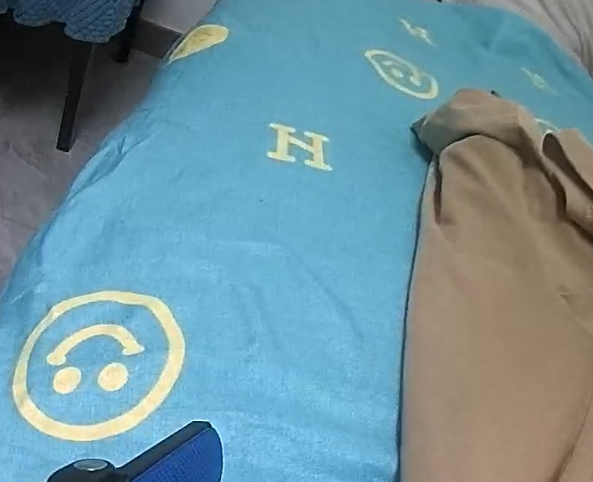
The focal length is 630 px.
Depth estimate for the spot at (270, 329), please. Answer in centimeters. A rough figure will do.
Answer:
28 centimeters.
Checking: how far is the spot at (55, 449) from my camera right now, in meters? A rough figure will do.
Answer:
Its depth is about 0.20 meters.
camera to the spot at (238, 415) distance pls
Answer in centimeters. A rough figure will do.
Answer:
I'd say 23 centimeters.
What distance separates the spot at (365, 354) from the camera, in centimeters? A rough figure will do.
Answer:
The camera is 28 centimeters from the spot at (365, 354).
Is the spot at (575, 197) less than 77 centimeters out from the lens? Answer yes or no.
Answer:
Yes.
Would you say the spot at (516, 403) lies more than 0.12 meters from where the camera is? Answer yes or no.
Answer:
Yes.
